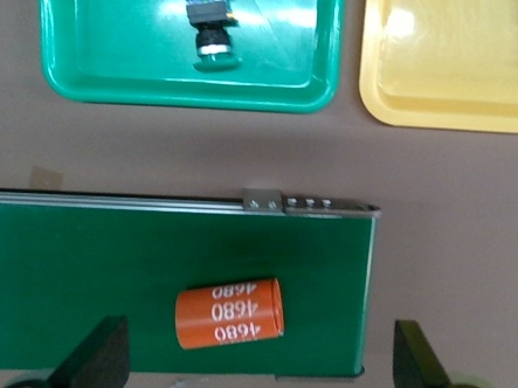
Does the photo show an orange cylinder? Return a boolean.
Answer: True
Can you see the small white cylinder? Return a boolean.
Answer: False
